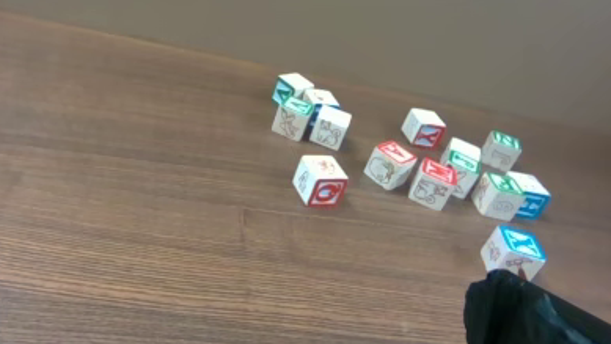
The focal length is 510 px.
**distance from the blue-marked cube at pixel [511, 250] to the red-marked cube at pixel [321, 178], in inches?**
Approx. 5.9 in.

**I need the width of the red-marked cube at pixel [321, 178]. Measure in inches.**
Approx. 1.8 in.

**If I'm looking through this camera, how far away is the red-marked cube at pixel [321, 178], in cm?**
Approx. 40.7 cm.

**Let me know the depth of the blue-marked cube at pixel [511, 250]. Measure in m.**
Approx. 0.381 m.

